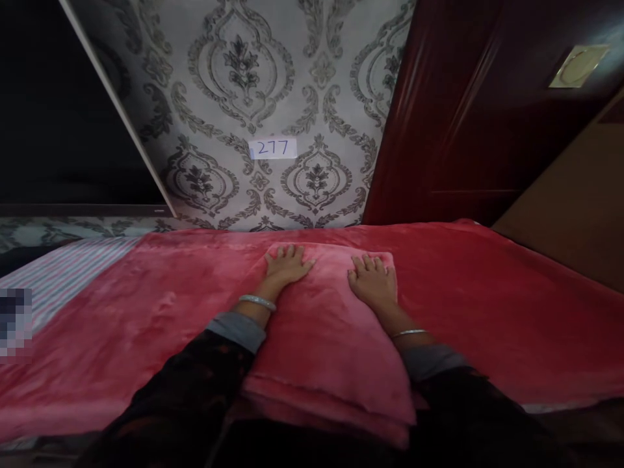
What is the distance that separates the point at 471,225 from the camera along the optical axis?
0.777 meters

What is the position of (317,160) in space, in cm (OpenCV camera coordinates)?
(1.6, -27.8, 60.4)

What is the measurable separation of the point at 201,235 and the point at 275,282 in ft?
1.397

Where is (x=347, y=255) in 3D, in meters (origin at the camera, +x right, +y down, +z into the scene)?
(0.089, 0.073, 0.538)

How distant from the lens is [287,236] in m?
0.683

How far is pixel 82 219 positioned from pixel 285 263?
0.738 metres

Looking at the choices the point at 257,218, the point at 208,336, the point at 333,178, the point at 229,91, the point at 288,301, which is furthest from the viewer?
the point at 257,218

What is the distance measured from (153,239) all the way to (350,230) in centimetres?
64.9

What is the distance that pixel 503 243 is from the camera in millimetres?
683

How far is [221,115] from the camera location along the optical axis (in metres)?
0.496

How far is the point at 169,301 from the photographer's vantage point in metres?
0.433

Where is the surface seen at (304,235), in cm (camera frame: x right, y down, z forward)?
(-2.7, 0.6, 69.5)

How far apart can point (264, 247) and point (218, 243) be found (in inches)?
5.84

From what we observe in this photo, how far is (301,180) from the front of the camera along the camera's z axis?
0.640 meters

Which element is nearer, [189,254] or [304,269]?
[304,269]

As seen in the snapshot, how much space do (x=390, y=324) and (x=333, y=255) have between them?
0.748ft

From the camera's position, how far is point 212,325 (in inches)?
11.51

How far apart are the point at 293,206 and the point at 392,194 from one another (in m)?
0.320

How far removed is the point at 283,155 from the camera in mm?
576

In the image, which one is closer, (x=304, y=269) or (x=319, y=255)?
(x=304, y=269)

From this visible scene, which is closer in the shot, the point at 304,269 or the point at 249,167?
the point at 304,269

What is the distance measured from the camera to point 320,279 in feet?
1.473

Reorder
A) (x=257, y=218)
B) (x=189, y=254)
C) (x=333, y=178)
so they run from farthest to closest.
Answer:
(x=257, y=218), (x=333, y=178), (x=189, y=254)
